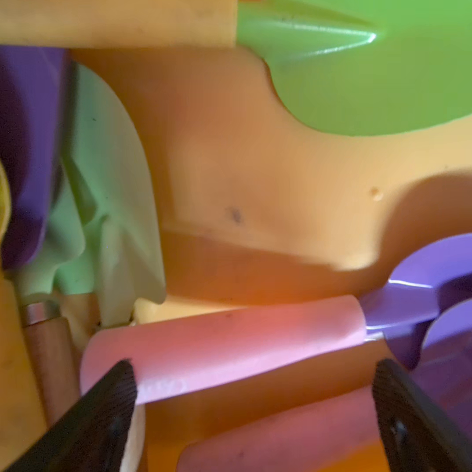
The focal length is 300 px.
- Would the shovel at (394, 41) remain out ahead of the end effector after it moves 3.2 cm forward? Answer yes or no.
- yes
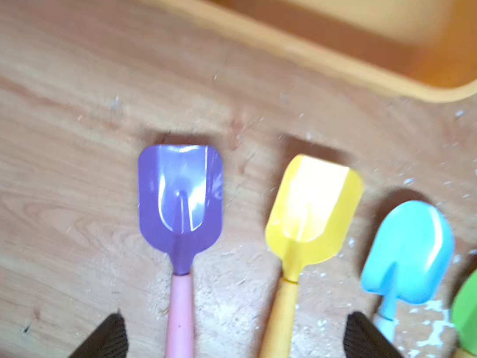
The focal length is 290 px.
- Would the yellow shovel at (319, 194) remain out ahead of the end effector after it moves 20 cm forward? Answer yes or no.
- no
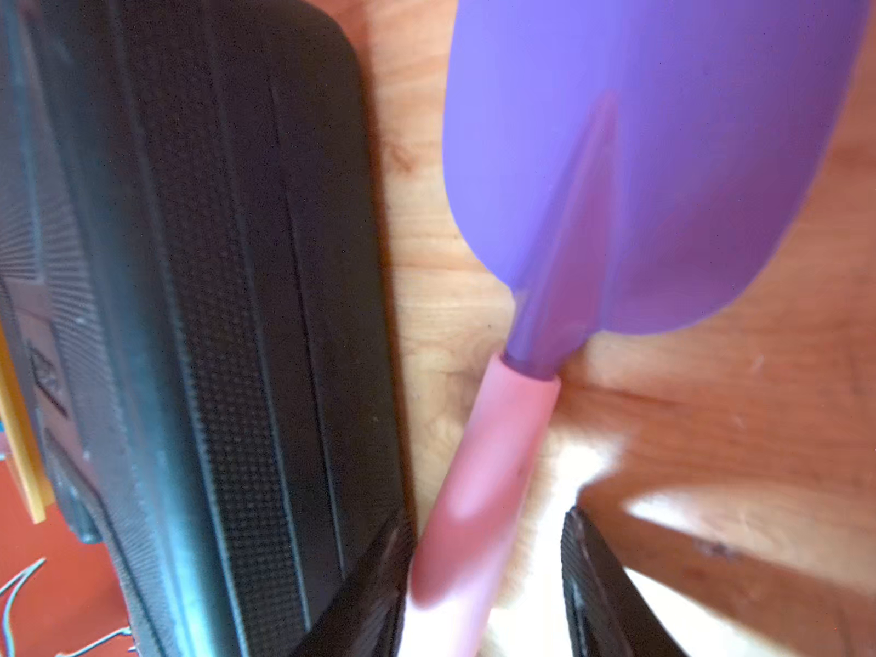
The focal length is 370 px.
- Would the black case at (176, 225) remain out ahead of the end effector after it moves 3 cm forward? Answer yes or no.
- no
